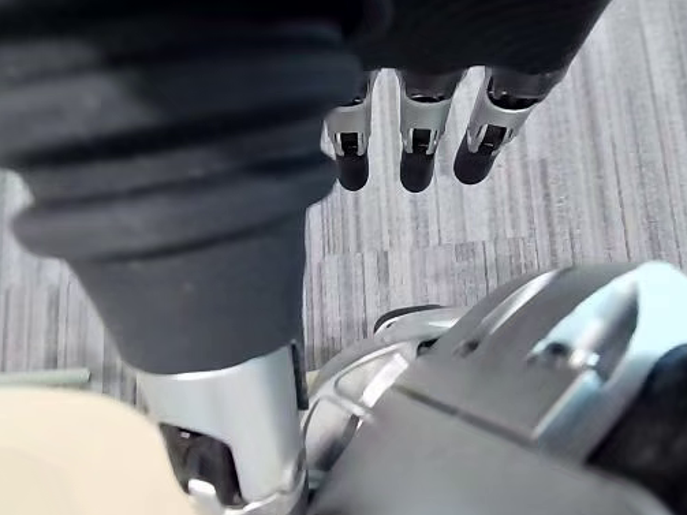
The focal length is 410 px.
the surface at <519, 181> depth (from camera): 57.3 centimetres
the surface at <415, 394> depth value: 11.0 centimetres
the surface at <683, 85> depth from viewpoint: 55.7 centimetres
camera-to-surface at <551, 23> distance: 6.7 centimetres
